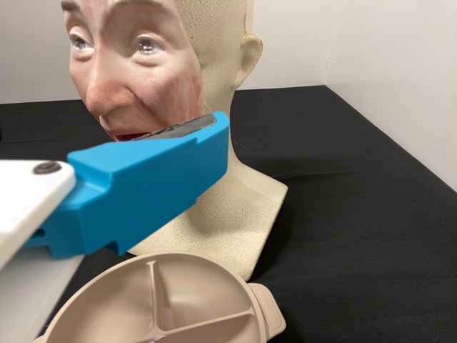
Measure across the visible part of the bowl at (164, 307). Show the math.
Actual size ≈ 18.0 cm
Opposite edges: (71, 297), (273, 297)
Apparent size = 273 − 71 = 202 px
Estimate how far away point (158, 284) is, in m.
0.307
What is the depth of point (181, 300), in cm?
31.4
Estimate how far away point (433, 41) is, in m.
0.493
